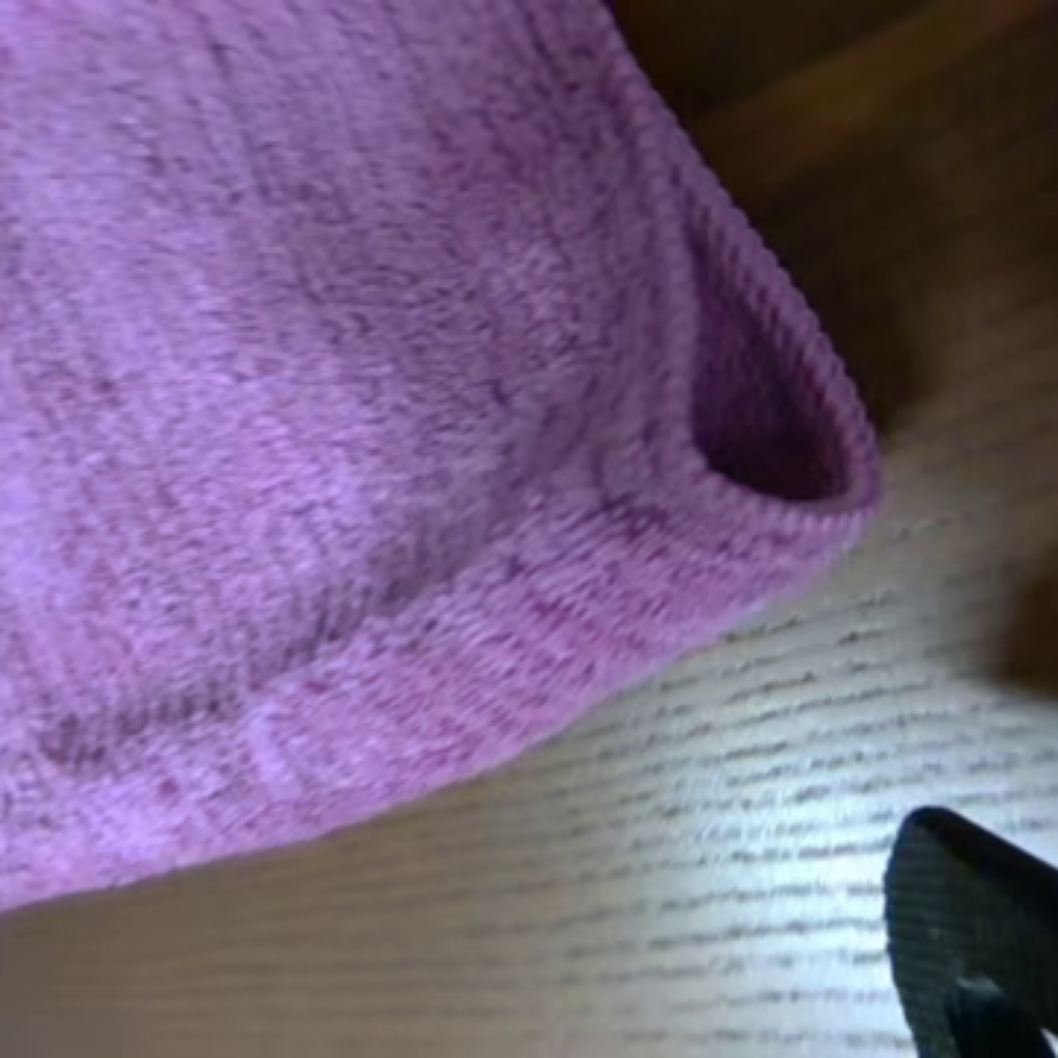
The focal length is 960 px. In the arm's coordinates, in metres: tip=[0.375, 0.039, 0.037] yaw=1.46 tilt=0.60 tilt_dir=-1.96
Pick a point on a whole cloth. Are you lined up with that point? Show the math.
Whole cloth: pixel (254, 415)
Going straight down, the gripper lands at: (574, 727)
Gap right in the image ≈ -0.058 m
Gap up in the image ≈ 0.036 m
Image right, in the arm's axes = (cos(yaw), sin(yaw)) = (cos(1.46), sin(1.46)) = (0.111, 0.994)
Image up, in the arm's axes = (-sin(yaw), cos(yaw)) = (-0.994, 0.111)
Move = gap right × image right + gap up × image up = -0.058 × (0.111, 0.994) + 0.036 × (-0.994, 0.111) = (-0.042, -0.054) m
New position = tip + move = (0.375, 0.039) + (-0.042, -0.054) = (0.333, -0.015) m
Length of the move = √((-0.042)² + (-0.054)²) = 0.068 m
Lined up (within 0.02 m)? 0.068 ≥ 0.02, so no
